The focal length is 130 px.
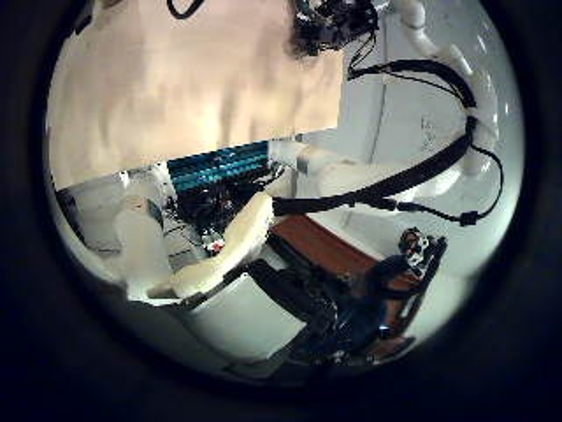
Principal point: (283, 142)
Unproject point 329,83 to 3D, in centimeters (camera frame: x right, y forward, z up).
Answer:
(20.7, 55.1, 26.4)

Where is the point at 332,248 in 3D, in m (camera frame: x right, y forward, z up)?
(0.506, 1.074, -1.083)

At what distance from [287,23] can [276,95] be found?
0.240m

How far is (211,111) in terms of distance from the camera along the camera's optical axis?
10.83 inches

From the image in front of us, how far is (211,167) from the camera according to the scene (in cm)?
35.4

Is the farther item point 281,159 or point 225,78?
point 281,159

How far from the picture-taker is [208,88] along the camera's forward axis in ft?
0.837

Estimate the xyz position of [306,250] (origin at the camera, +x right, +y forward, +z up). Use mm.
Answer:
(237, 1103, -1095)

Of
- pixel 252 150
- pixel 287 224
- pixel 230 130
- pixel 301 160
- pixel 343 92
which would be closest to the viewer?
pixel 230 130

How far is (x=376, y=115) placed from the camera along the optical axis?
91.6 centimetres

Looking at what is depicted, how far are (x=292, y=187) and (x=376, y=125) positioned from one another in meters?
1.283

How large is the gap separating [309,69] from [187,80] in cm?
39.6

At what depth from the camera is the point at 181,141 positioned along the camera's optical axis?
24.6 cm

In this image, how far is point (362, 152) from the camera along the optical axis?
1052 mm

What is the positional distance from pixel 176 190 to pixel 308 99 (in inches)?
20.58

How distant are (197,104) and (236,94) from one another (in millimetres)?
94

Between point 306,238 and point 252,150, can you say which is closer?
point 252,150

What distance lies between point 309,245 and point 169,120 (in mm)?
1547

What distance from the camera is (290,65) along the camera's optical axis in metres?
0.384

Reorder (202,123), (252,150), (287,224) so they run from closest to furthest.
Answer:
(202,123) → (252,150) → (287,224)

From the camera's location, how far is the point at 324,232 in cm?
126.1

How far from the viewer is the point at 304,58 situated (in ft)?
1.358

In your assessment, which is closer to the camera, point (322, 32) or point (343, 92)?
point (322, 32)
